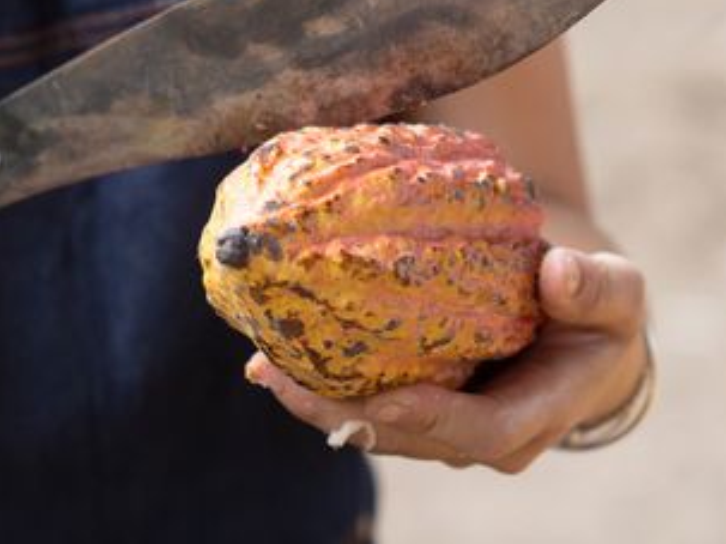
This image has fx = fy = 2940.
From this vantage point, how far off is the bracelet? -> 107.1cm
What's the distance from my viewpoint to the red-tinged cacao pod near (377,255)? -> 88.0cm
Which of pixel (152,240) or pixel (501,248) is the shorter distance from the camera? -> pixel (501,248)
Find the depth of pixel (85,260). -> 109.1cm
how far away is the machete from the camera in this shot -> 92.3cm
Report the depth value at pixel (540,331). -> 95.7cm
